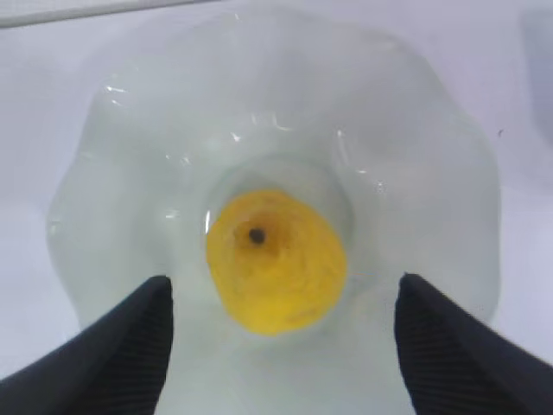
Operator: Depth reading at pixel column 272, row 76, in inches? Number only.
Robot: 9.9
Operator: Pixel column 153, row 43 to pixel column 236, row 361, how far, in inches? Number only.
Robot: 7.6
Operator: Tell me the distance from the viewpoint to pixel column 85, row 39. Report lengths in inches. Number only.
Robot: 9.9
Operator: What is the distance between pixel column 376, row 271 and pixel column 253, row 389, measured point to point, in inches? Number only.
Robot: 4.0
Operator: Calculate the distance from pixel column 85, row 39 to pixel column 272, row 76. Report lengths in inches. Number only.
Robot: 4.4
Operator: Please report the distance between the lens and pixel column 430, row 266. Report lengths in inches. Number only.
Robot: 10.3
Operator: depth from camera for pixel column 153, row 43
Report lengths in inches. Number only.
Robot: 9.9
